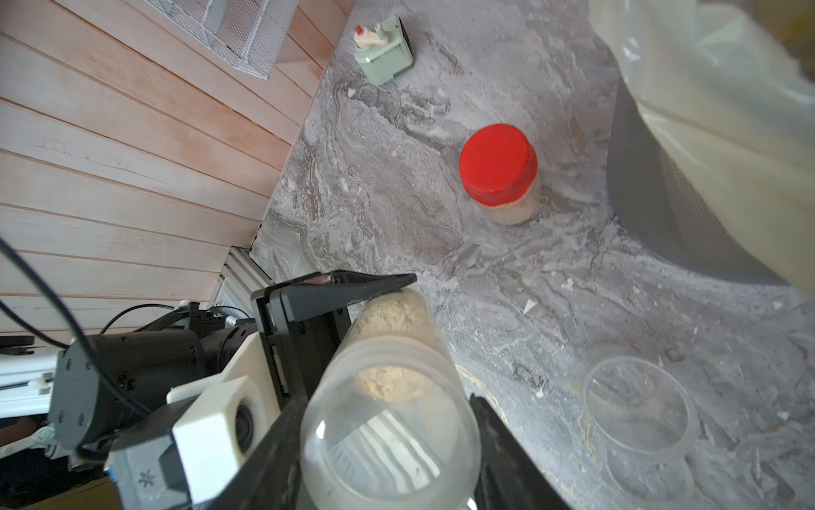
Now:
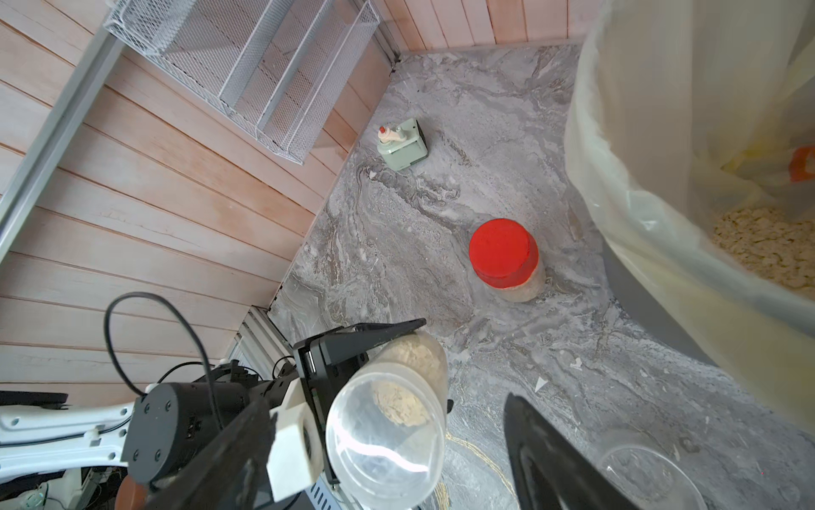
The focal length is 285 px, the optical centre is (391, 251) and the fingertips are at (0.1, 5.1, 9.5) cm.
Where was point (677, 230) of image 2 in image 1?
[765, 56]
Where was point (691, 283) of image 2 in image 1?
[757, 152]
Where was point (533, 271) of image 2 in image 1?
[529, 186]
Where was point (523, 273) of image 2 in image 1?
[518, 188]
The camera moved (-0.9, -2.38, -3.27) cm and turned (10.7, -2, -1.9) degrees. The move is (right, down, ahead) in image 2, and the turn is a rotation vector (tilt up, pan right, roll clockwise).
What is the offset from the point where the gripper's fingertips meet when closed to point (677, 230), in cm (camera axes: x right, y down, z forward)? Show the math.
Match in image 1: (765, 56)
Lens distortion: small
Without the rotation = (765, 56) rotated by (-10.7, 2, 1.9) degrees = (759, 131)
Parallax in y = 131 - 230 = -99 px
Pixels from centre = 131 - 251 = -120 px
Depth = (focal length * move down - pixels from centre * move ahead) / parallax = (285 * (-2.38) - (-120) * (-3.27)) / (-99) = (-678.3 - 392.4) / (-99) = -1070.7 / (-99) = 10.8 cm
Right of the camera = (x - centre x) * depth / focal length = (677 - 391) * 10.8 / 285 = 10.8 cm
Down from the camera = (y - centre y) * depth / focal length = (230 - 251) * 10.8 / 285 = -0.8 cm
Offset = (right, down, depth) - fingertips = (10.8, -0.8, 10.8) - (0.1, 5.1, 9.5) = (10.7, -5.9, 1.3) cm
Between the fingers? no
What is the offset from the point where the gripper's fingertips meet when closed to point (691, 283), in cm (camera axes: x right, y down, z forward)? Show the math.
Match in image 1: (757, 152)
Lens distortion: small
Without the rotation = (757, 152) rotated by (-10.7, 2, 1.9) degrees = (770, 218)
Parallax in x = 770 - 691 = 79 px
Pixels from centre = 770 - 391 = 379 px
Depth = (focal length * move right - pixels from centre * move ahead) / parallax = (285 * (-0.9) - 379 * (-3.27)) / 79 = (-256.5 - (-1239.33)) / 79 = 982.83 / 79 = 12.4 cm
Right of the camera = (x - centre x) * depth / focal length = (691 - 391) * 12.4 / 285 = 13.1 cm
Down from the camera = (y - centre y) * depth / focal length = (283 - 251) * 12.4 / 285 = 1.4 cm
Offset = (right, down, depth) - fingertips = (13.1, 1.4, 12.4) - (0.1, 5.1, 9.5) = (13.0, -3.7, 2.9) cm
Between the fingers? no
